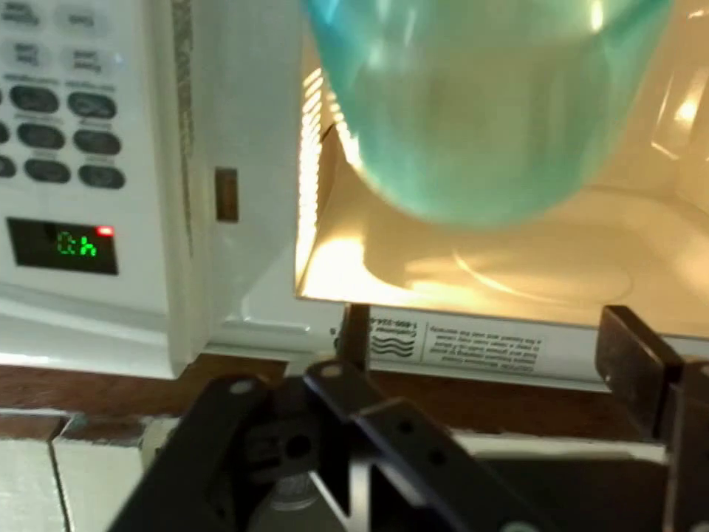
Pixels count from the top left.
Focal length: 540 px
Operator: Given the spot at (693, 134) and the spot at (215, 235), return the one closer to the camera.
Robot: the spot at (215, 235)
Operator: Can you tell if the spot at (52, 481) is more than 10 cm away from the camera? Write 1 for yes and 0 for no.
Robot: 1
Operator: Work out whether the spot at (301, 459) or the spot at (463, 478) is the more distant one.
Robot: the spot at (301, 459)
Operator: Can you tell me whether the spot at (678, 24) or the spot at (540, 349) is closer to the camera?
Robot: the spot at (540, 349)
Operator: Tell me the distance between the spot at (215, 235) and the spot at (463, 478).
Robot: 17.0 cm
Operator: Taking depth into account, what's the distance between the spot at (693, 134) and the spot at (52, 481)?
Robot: 51.6 cm
